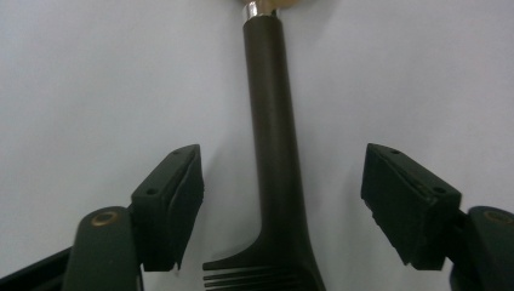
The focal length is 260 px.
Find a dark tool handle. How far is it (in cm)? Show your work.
Position in the image: (283, 204)
Endpoints: (253, 130), (293, 125)
Size in the image = sqrt((293 - 253)**2 + (130 - 125)**2) = 40 px
True size ~ 1.7 cm
Distance = focal length * true size / size in the image = 260 * 1.7 / 40 = 11.1 cm
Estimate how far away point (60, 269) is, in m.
0.06
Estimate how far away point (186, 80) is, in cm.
12.9
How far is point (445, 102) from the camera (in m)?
0.13
